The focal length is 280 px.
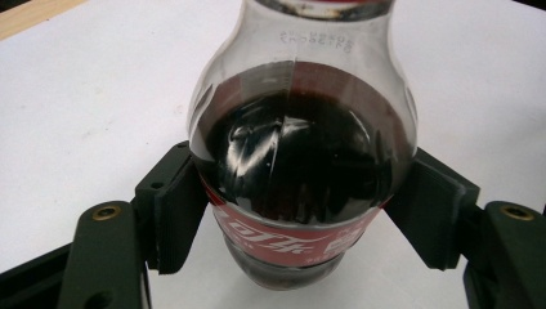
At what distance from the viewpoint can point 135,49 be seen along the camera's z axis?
29.0cm

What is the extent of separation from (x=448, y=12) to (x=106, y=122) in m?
0.400

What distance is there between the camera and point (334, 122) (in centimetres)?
7.2

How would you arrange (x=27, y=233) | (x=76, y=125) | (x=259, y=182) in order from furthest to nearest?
(x=76, y=125) → (x=27, y=233) → (x=259, y=182)

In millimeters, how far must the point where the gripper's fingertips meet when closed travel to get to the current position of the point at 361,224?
39

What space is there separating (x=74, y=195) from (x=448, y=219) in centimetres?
23.3

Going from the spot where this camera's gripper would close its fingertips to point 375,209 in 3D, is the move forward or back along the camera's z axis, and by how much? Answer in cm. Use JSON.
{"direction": "back", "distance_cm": 3.6}

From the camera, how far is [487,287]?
6.3 centimetres

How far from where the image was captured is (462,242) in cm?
7.5

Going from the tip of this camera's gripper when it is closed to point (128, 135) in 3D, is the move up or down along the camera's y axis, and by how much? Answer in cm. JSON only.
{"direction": "up", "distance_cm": 2.3}

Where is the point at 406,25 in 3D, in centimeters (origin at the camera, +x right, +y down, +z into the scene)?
(15.5, -15.1, 32.4)

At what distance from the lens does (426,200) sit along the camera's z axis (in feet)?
0.278

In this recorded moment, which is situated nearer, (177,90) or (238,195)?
(238,195)

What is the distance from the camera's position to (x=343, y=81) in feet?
0.241

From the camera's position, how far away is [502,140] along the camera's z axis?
23.9 cm

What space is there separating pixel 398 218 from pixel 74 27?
1.231 feet

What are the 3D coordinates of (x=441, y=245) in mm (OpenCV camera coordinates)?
(48, 26, 79)

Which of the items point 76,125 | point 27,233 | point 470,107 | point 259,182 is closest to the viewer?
point 259,182

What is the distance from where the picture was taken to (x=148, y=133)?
235 millimetres

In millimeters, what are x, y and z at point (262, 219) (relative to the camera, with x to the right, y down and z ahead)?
(-3, 17, 72)

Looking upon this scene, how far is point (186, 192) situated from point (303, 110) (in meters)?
0.042

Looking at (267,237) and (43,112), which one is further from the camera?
(43,112)

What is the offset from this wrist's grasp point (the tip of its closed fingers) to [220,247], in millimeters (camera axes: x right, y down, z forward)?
(-45, 55, 74)

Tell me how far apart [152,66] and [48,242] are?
176mm

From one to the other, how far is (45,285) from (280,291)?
0.457 ft

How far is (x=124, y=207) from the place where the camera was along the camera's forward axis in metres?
0.070

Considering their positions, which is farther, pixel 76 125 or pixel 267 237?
pixel 76 125
